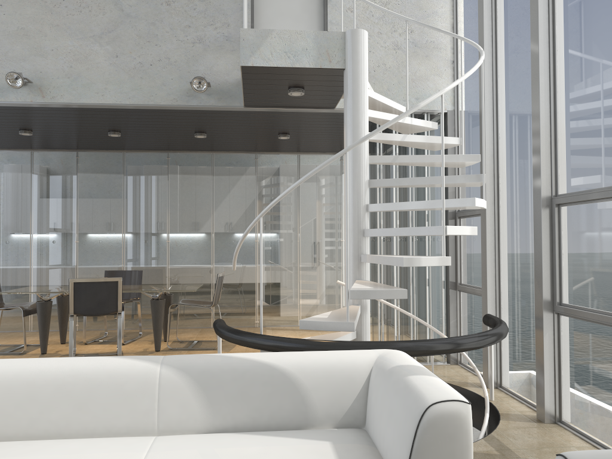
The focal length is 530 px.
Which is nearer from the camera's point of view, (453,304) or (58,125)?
(453,304)

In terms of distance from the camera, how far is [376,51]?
18.4 ft

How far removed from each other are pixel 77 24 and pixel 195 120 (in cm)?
150

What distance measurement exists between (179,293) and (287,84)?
4384mm

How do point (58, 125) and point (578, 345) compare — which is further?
point (58, 125)

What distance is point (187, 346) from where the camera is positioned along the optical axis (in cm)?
667

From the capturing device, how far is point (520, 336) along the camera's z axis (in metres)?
4.33

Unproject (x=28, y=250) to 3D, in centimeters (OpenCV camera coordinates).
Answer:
(-412, 31, 786)

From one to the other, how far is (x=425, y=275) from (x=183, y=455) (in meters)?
3.87

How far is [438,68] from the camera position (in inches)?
223

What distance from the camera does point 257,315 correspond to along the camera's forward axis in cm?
811

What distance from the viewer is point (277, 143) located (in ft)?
24.5

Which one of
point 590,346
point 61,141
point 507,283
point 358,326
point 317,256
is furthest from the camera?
point 317,256

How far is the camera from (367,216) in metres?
4.24

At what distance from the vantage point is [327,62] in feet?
14.0

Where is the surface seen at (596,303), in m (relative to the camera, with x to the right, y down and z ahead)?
(1.85, 0.47, 3.37)

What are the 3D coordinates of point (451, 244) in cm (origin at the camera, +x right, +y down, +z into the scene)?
(154, 16, 562)

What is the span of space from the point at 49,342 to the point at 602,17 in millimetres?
6990

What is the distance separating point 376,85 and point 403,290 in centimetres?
297

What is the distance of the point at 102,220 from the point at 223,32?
3.84 m

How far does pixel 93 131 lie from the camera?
663 cm

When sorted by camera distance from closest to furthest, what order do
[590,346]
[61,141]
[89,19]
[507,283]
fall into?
[590,346] → [507,283] → [89,19] → [61,141]

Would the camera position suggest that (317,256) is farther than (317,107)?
Yes
